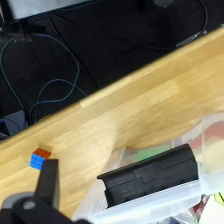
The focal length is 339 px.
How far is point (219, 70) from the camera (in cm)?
55.8
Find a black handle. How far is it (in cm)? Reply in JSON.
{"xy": [149, 175], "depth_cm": 38.8}
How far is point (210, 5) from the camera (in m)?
1.223
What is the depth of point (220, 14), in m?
1.226
